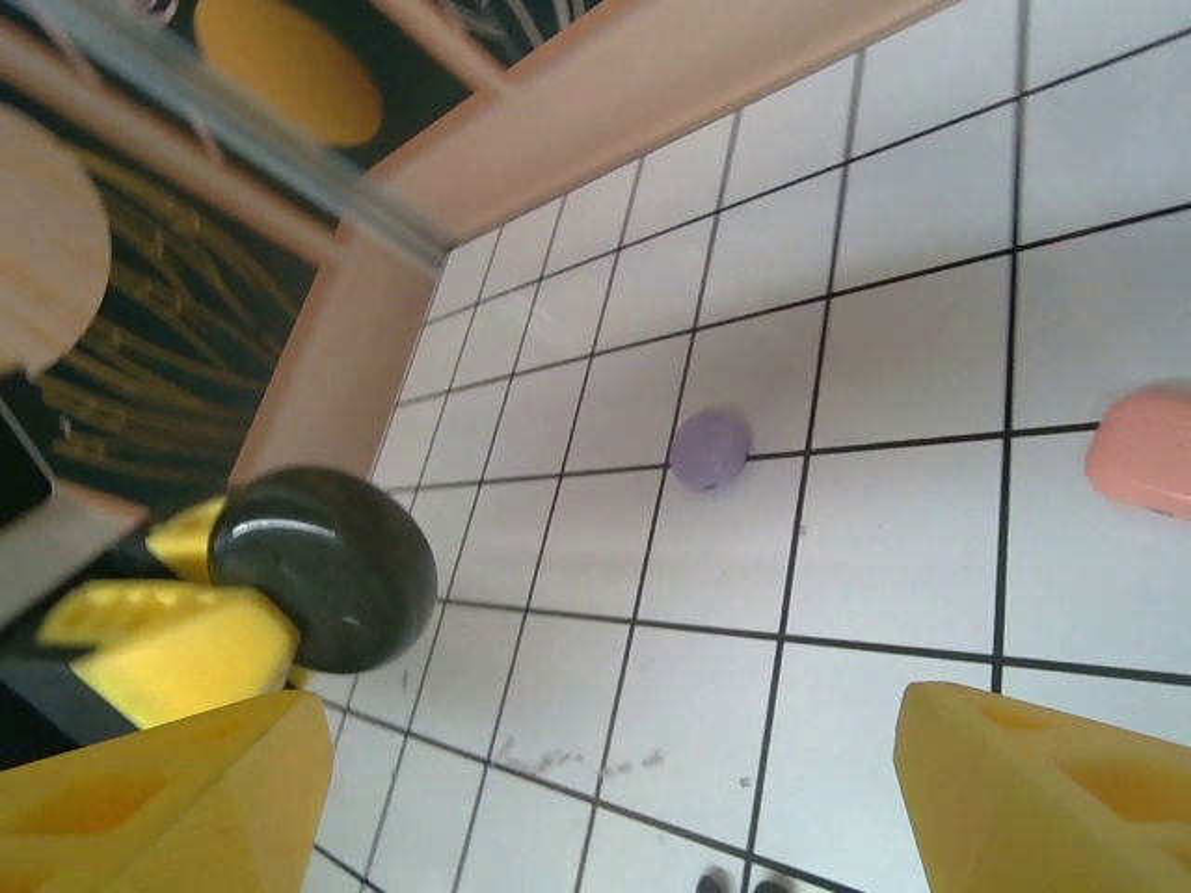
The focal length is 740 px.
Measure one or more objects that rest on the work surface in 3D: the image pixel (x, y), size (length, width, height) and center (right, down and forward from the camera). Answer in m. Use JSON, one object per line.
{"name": "purple round object", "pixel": [709, 449], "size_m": [0.047, 0.043, 0.021], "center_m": [0.069, 0.003, 0.431]}

